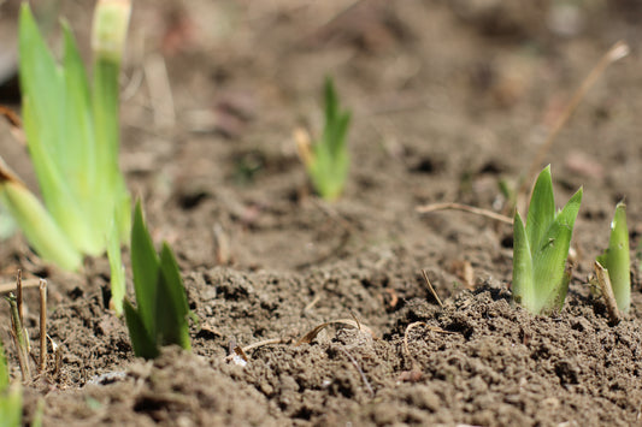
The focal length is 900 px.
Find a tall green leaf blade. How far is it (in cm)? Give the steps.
Position in the image: (48, 129)
Edges: (24, 4), (80, 249)
Size in pixels = √((80 - 24)² + (249 - 4)²) = 251 px
True size ≈ 11.2 cm
Distance from the camera = focal length · true size / size in pixels = 900 · 11.2 / 251 = 40.2 cm
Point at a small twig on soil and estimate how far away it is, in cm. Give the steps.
Position in the image: (570, 110)
Edges: (517, 199), (620, 40)
Size in pixels = √((620 - 517)² + (199 - 40)²) = 189 px
True size ≈ 8.8 cm
Distance from the camera = focal length · true size / size in pixels = 900 · 8.8 / 189 = 41.9 cm
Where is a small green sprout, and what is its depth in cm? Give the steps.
Position in the image: (155, 296)
Edges: (139, 202), (159, 353)
Size in pixels = √((159 - 139)² + (353 - 202)²) = 152 px
True size ≈ 5.6 cm
Distance from the camera = focal length · true size / size in pixels = 900 · 5.6 / 152 = 33.2 cm
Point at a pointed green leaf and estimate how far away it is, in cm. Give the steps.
Position in the image: (77, 123)
Edges: (68, 25), (86, 202)
Size in pixels = √((86 - 68)² + (202 - 25)²) = 178 px
True size ≈ 8.1 cm
Distance from the camera = focal length · true size / size in pixels = 900 · 8.1 / 178 = 41.0 cm
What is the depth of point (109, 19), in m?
0.405
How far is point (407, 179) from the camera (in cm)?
50.6
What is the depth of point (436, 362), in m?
0.339
